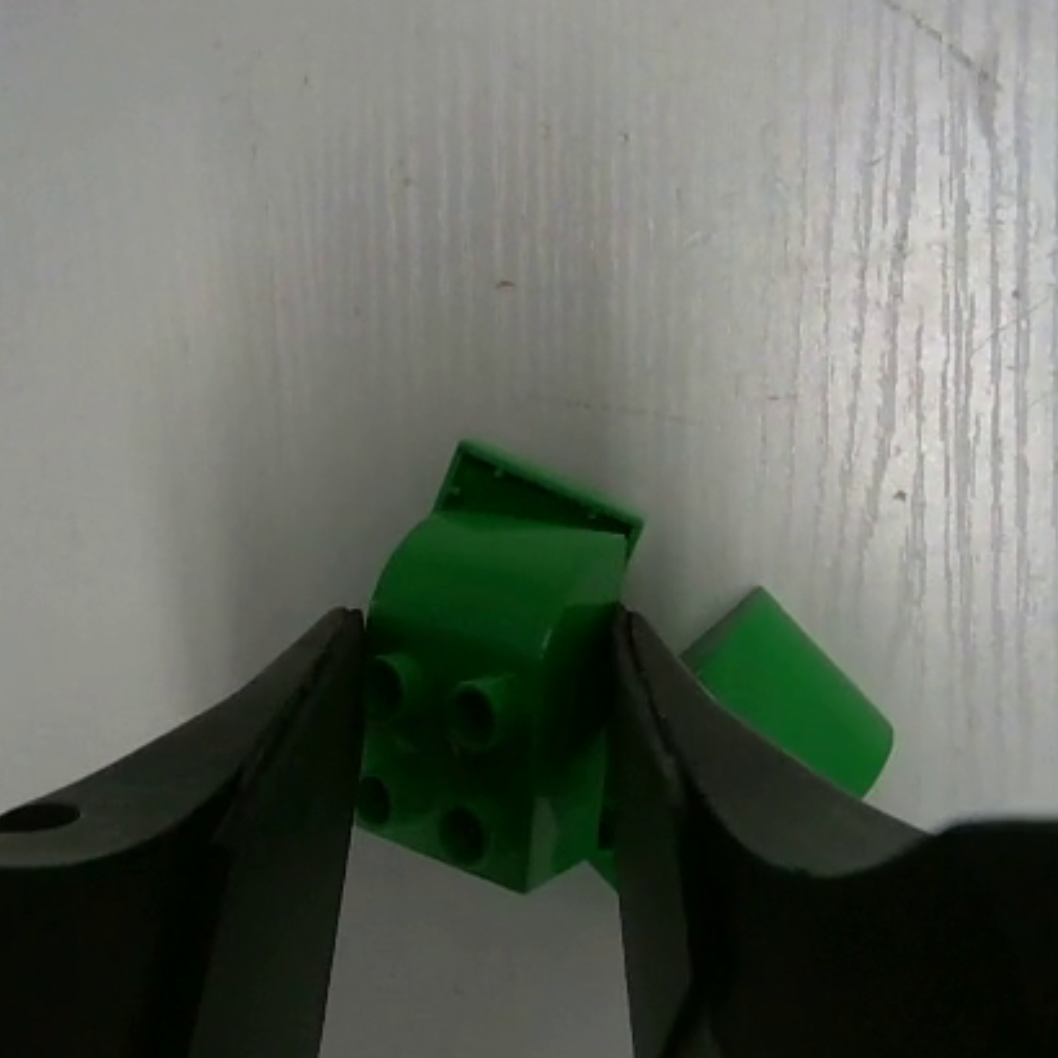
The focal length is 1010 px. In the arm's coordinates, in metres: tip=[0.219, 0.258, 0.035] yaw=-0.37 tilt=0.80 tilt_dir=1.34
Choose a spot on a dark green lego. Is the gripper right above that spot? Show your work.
Dark green lego: at (494, 599)
Going straight down, the gripper lands at: (489, 636)
Error right in the image ~ 0.002 m
Error up in the image ~ 0.007 m
Image right, in the arm's axes = (cos(yaw), sin(yaw)) = (cos(-0.37), sin(-0.37)) = (0.932, -0.362)
Image up, in the arm's axes = (-sin(yaw), cos(yaw)) = (0.362, 0.932)
Move = error right * image right + error up * image up = 0.002 * (0.932, -0.362) + 0.007 * (0.362, 0.932) = (0.004, 0.006) m
Goal = tip + move = (0.219, 0.258) + (0.004, 0.006) = (0.223, 0.264) m
Length of the move = sqrt(0.004**2 + 0.006**2) = 0.007 m
Lined up (within 0.02 m)? 0.007 < 0.02, so yes
